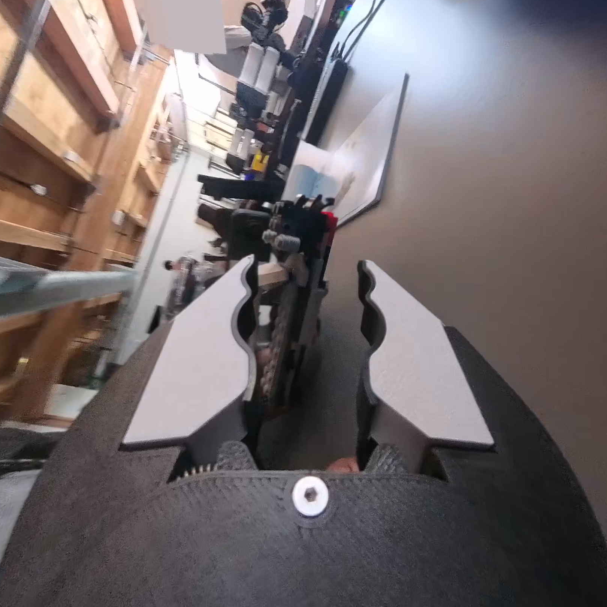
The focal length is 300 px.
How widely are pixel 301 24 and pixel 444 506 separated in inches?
68.56

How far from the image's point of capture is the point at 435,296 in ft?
0.49

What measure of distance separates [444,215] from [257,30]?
1.43m

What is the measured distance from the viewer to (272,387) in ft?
0.60

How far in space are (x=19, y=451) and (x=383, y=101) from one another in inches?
19.06

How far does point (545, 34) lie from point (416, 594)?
8.17 inches

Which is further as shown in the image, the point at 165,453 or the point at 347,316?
the point at 347,316

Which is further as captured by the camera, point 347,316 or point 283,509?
point 347,316

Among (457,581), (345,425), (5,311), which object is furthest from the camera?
(5,311)

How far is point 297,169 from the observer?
1.401 feet

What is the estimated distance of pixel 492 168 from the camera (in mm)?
138

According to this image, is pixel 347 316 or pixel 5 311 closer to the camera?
pixel 347 316

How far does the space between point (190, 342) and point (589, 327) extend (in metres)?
0.12

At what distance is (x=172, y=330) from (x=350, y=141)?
328mm

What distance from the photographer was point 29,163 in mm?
3893

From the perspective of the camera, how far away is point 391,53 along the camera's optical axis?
0.30m

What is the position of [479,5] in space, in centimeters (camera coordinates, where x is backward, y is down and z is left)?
(-18.1, -19.2, -11.3)

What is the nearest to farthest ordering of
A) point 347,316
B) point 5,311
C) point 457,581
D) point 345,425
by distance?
point 457,581 < point 345,425 < point 347,316 < point 5,311

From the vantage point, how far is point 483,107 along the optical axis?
154 millimetres

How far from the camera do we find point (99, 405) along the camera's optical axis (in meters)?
0.07

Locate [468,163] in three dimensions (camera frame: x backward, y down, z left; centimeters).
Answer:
(-15.3, -7.5, -8.7)

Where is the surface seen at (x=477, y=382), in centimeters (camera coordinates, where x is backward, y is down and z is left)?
(-7.6, 2.0, -4.4)

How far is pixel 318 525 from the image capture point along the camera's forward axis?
0.162 feet
